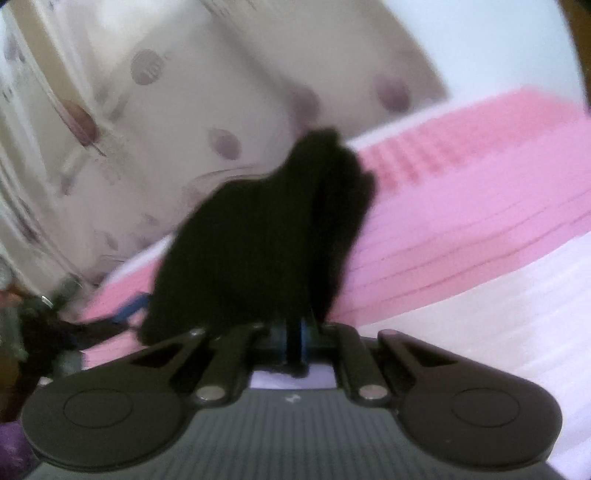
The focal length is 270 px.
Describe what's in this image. A wrist-camera view of a black gripper in front of a bunched dark cloth on a pink and white striped bed, with a pale spotted fabric behind it.
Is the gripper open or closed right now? It looks closed or nearly so, with the jaws together in the middle.
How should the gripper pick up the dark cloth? Pinch a raised fold near the top and lift slowly so it doesn't drag the bedding along.
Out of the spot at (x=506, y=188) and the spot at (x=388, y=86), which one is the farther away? the spot at (x=388, y=86)
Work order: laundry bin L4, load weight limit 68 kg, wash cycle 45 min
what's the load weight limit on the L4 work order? 68 kg
